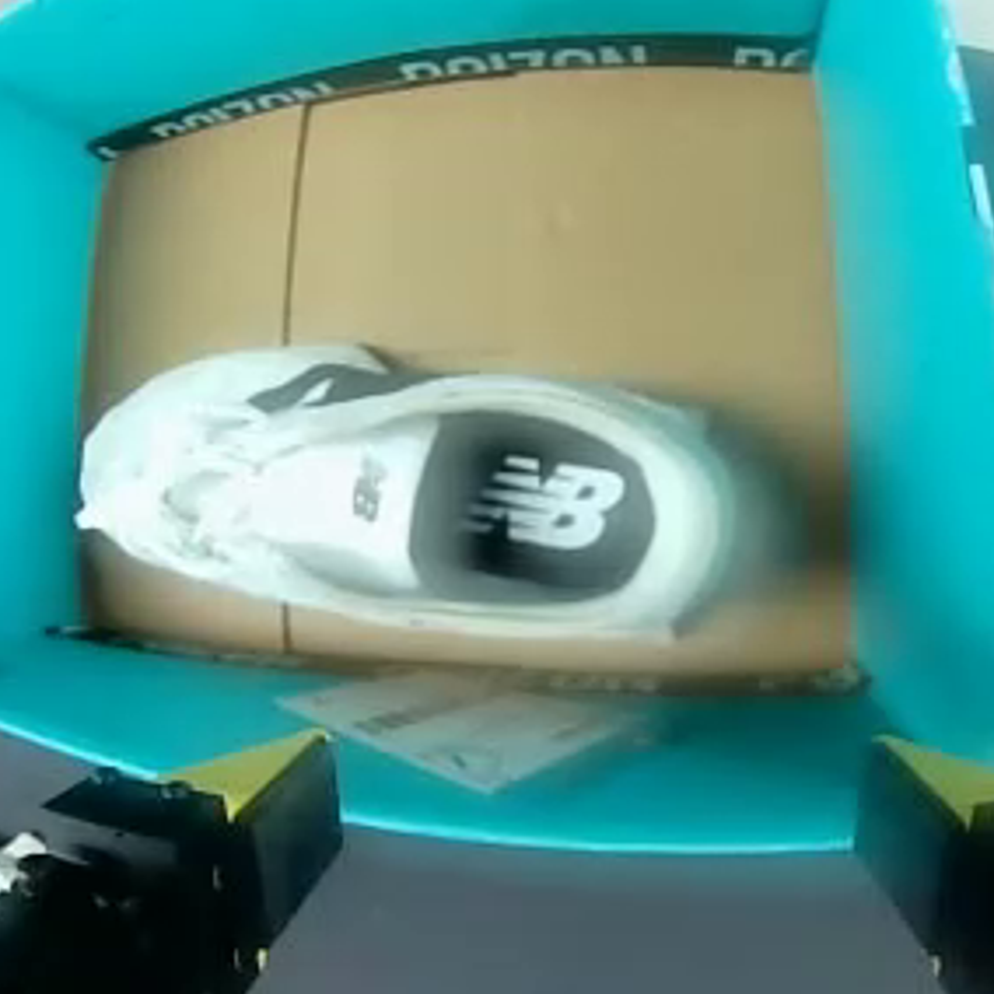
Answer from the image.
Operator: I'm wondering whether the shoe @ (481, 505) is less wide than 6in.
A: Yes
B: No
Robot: A: Yes
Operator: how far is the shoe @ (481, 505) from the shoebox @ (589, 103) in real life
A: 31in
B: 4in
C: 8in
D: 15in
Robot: C: 8in
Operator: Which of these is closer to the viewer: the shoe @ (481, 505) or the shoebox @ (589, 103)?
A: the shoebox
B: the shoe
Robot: B: the shoe
